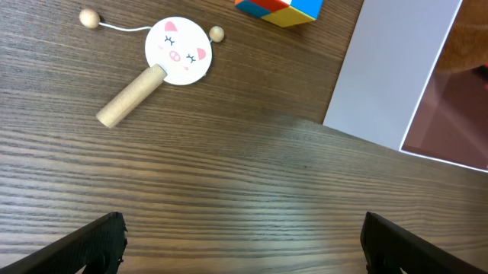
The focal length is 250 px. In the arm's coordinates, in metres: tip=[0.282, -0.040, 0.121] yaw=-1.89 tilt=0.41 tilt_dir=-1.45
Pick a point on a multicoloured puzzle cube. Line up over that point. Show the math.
Multicoloured puzzle cube: pixel (287, 12)
Spot straight below the gripper: (186, 134)
Gap right in the image ≈ 0.074 m
Gap up in the image ≈ 0.098 m
Image right, in the arm's axes = (cos(yaw), sin(yaw)) = (cos(-1.89), sin(-1.89)) = (-0.314, -0.949)
Image up, in the arm's axes = (-sin(yaw), cos(yaw)) = (0.949, -0.314)
Move = gap right × image right + gap up × image up = 0.074 × (-0.314, -0.949) + 0.098 × (0.949, -0.314) = (0.070, -0.101) m
New position = tip + move = (0.282, -0.040) + (0.070, -0.101) = (0.352, -0.141) m
Distance to move = √(0.070² + (-0.101)²) = 0.123 m
Lined up before the move (within 0.02 m)? 0.123 ≥ 0.02, so no
